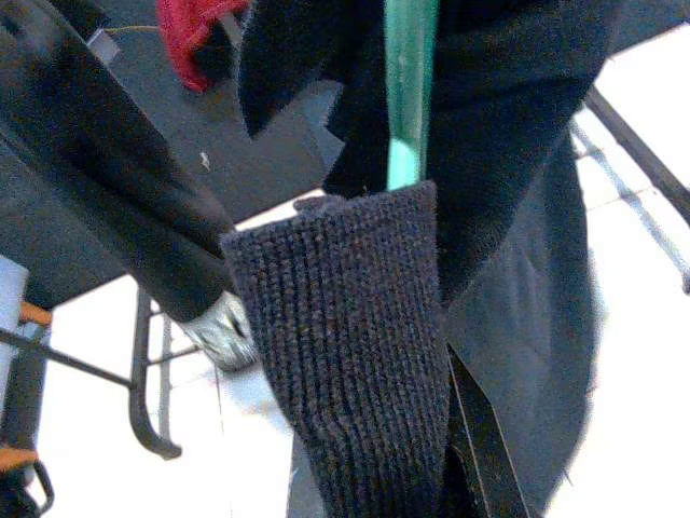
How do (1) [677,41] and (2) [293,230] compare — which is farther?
(1) [677,41]

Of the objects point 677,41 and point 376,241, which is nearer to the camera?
point 376,241

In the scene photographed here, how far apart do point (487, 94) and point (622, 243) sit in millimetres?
856

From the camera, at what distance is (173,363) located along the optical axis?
0.966m

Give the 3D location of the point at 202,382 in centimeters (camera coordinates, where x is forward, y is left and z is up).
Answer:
(91.8, 29.8, -27.1)

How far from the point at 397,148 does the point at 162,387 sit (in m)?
1.004

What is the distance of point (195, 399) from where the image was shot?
2.954ft

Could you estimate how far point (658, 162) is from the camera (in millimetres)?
835

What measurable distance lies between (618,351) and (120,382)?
88.3 centimetres

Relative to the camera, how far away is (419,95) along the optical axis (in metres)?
0.073

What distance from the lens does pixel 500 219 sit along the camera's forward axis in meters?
0.096

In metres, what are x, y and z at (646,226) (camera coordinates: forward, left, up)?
(0.799, -0.559, 0.051)

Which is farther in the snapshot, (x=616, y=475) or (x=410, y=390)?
(x=616, y=475)

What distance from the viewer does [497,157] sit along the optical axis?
9.5 cm

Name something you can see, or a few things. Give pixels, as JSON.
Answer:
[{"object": "green hanger", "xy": [410, 98]}]

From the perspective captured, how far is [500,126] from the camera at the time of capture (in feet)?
0.304

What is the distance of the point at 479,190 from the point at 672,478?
0.744m

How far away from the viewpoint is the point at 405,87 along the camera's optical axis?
0.073 meters
